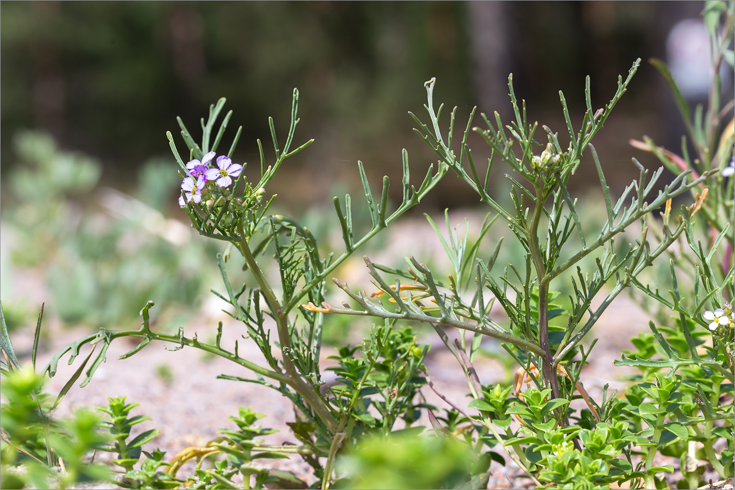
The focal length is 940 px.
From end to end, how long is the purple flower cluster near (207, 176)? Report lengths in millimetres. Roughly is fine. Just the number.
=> 27
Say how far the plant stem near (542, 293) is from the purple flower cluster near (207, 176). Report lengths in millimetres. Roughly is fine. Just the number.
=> 151
